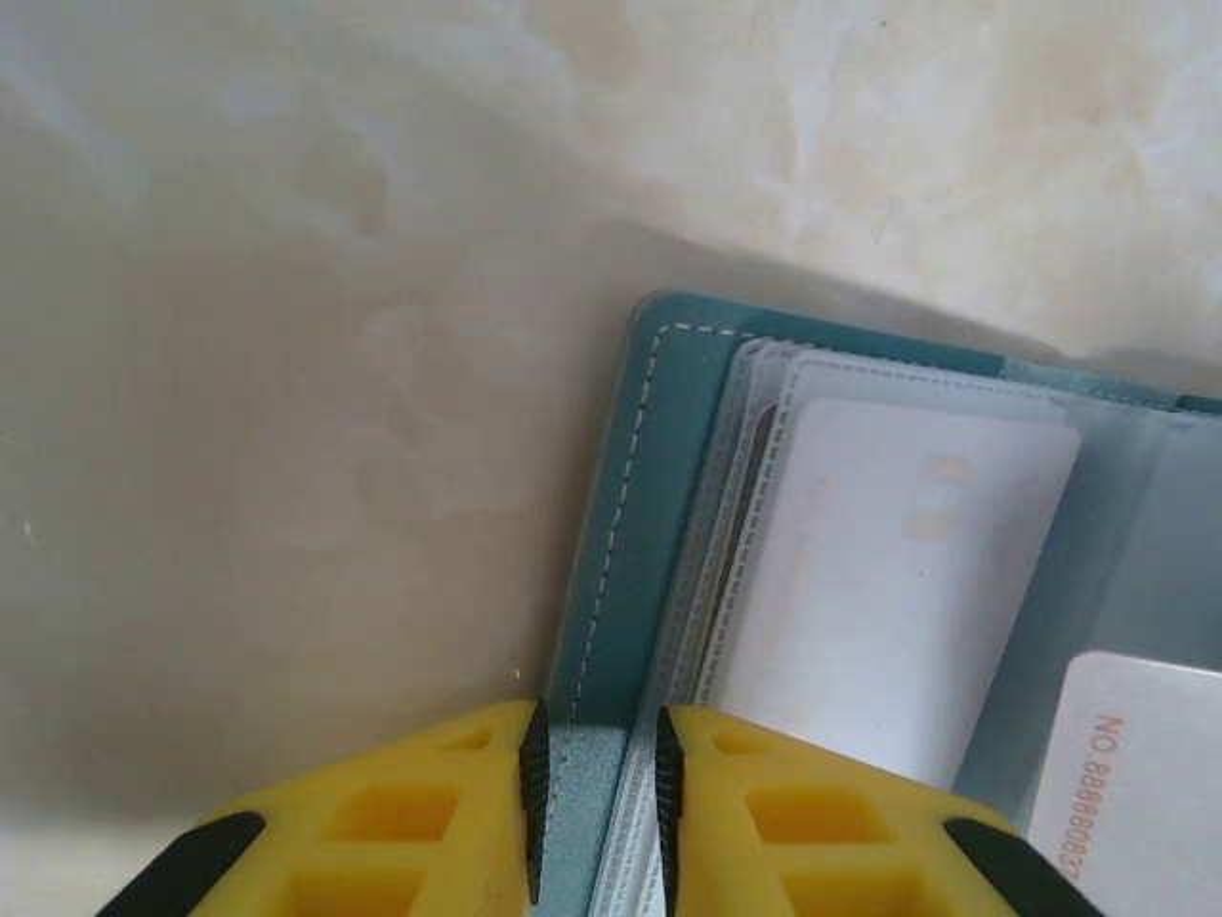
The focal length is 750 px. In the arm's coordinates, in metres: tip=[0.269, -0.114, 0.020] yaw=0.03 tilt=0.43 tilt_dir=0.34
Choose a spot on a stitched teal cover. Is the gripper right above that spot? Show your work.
Stitched teal cover: at (684, 335)
Spot straight below the gripper: (603, 737)
Error right in the picture ~ 0.009 m
Error up in the picture ~ 0.050 m
Picture right, in the arm's axes = (cos(yaw), sin(yaw)) = (cos(0.03), sin(0.03)) = (1.000, 0.030)
Picture up, in the arm's axes = (-sin(yaw), cos(yaw)) = (-0.030, 1.000)
Move = error right * picture right + error up * picture up = 0.009 * (1.000, 0.030) + 0.050 * (-0.030, 1.000) = (0.007, 0.050) m
Target = tip + move = (0.269, -0.114) + (0.007, 0.050) = (0.276, -0.064) m
Length of the move = sqrt(0.007**2 + 0.050**2) = 0.050 m
Lined up (within 0.02 m)? 0.050 >= 0.02, so no
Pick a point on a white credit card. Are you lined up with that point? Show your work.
White credit card: at (1127, 820)
Spot straight below the gripper: (603, 737)
Error right in the picture ~ 0.072 m
Error up in the picture ~ -0.020 m
Picture right, in the arm's axes = (cos(yaw), sin(yaw)) = (cos(0.03), sin(0.03)) = (1.000, 0.030)
Picture up, in the arm's axes = (-sin(yaw), cos(yaw)) = (-0.030, 1.000)
Move = error right * picture right + error up * picture up = 0.072 * (1.000, 0.030) + (-0.020) * (-0.030, 1.000) = (0.073, -0.018) m
Target = tip + move = (0.269, -0.114) + (0.073, -0.018) = (0.342, -0.132) m
Length of the move = sqrt(0.073**2 + (-0.018)**2) = 0.075 m
Lined up (within 0.02 m)? 0.075 >= 0.02, so no
